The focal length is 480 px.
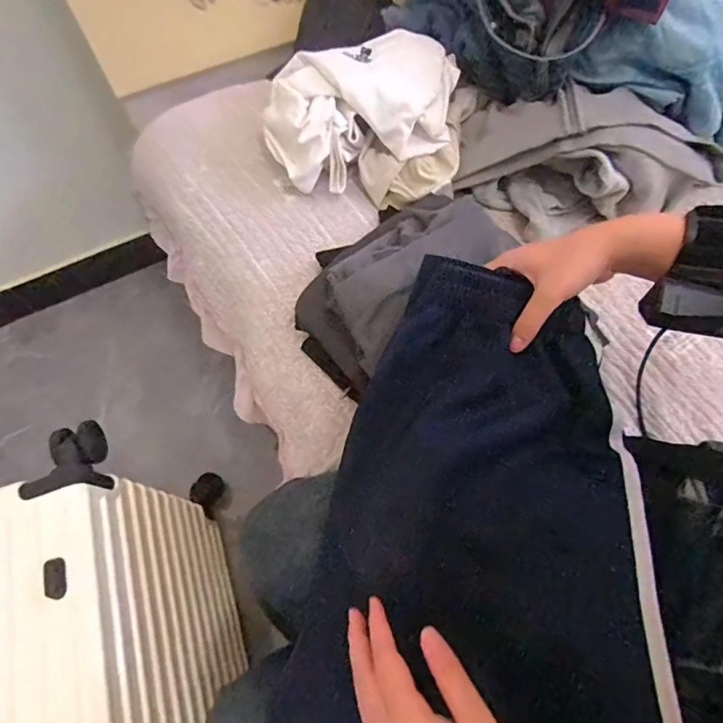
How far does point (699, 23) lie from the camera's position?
544mm

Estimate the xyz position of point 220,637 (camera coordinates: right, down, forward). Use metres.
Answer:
(-0.214, 0.418, 0.721)

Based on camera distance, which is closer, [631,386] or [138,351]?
[631,386]

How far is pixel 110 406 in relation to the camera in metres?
1.02

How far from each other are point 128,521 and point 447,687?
458mm

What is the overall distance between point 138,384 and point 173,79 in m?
0.61

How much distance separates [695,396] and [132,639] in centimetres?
70.2

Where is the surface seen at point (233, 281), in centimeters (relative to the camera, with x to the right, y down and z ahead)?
(-17.6, -11.1, 65.7)

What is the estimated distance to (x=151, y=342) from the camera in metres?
1.09

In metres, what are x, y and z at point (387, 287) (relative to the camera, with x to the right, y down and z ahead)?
(0.026, -0.076, 0.488)

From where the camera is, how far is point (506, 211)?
27.07 inches

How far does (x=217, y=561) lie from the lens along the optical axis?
0.81 metres

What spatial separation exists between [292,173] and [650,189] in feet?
1.54

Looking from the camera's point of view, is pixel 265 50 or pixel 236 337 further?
pixel 265 50

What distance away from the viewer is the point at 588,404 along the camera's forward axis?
39.5 centimetres

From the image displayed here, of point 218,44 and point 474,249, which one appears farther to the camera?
point 218,44

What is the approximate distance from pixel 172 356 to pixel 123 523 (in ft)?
1.82

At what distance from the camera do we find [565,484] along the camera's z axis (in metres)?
0.39

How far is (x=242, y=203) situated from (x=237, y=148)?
0.10 m

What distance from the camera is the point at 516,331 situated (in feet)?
1.30

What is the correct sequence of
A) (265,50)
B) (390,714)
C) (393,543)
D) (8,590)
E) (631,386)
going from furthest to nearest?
(265,50), (631,386), (8,590), (393,543), (390,714)

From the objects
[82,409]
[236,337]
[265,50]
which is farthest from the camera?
[82,409]

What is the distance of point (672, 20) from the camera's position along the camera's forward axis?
1.760ft
